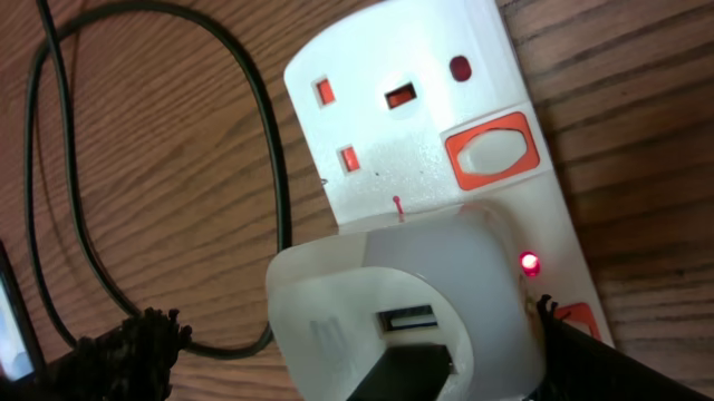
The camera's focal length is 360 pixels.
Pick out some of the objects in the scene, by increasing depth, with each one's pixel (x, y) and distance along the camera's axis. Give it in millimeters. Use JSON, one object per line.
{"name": "white power strip", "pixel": [402, 106], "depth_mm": 101}
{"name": "black cable", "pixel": [270, 125], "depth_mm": 152}

